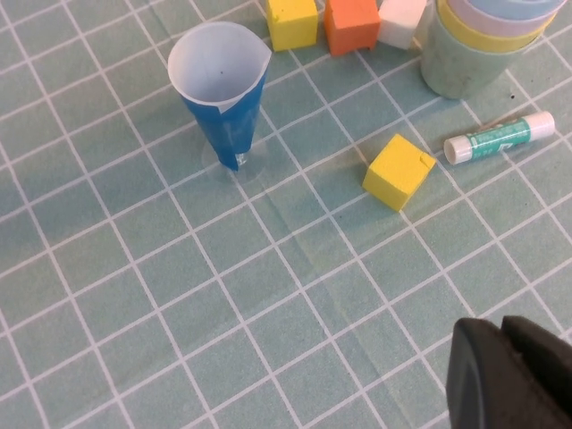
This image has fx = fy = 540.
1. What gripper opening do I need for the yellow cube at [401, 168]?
3.5 cm
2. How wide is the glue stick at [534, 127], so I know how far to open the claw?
1.8 cm
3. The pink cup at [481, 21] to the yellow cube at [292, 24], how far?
14.4 cm
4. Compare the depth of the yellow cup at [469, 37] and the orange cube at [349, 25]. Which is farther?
the orange cube
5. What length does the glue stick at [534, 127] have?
8.6 cm
